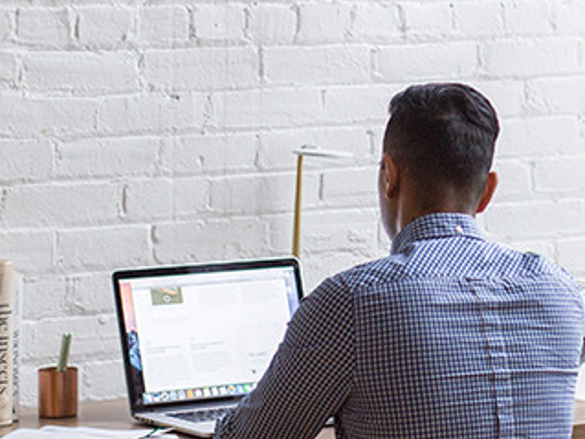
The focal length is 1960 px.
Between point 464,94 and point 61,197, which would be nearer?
point 464,94

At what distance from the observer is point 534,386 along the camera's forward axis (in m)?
2.80

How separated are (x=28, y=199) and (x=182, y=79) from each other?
372 mm

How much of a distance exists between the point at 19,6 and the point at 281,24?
54 cm

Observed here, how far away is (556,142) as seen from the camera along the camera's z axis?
414 centimetres

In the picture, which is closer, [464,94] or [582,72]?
[464,94]

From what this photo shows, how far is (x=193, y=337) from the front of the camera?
342 cm

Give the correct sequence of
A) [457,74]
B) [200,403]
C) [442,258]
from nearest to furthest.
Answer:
[442,258] < [200,403] < [457,74]

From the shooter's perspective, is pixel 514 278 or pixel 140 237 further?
pixel 140 237

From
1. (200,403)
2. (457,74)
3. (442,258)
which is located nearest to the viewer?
(442,258)

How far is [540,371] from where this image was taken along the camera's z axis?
9.24 ft

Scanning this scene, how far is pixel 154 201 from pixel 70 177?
177 mm

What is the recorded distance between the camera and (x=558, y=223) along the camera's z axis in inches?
163

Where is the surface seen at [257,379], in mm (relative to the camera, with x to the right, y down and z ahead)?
(-61, 280, 3456)

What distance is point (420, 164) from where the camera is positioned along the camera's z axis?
2.93 metres

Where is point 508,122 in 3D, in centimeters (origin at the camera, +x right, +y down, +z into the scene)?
(45, -20, 407)

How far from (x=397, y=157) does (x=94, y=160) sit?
808mm

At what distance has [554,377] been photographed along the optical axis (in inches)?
111

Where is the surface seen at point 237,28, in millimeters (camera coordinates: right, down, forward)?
(-104, -361, 3710)

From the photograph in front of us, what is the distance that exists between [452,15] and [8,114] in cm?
98

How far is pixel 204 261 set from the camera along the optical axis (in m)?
3.72

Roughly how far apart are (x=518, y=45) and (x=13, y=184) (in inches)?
45.6

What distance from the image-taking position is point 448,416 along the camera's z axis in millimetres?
2728
